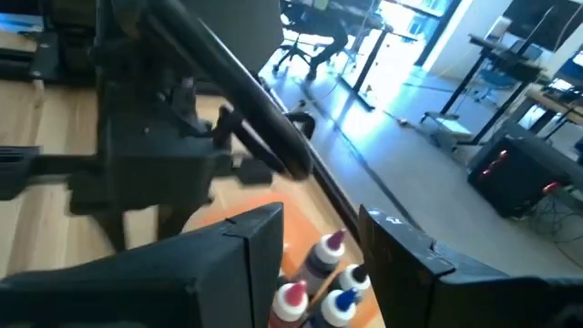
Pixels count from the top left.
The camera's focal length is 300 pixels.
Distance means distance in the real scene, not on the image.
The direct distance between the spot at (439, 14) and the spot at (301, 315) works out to 16 ft.
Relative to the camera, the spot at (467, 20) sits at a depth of 13 ft.
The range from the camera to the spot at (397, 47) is 14 ft.
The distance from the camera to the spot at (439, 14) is 14 ft.
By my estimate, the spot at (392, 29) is 9 ft from the camera.
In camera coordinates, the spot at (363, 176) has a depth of 7 ft.
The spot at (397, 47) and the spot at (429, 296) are 16 ft apart.
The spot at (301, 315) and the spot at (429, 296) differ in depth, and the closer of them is the spot at (429, 296).
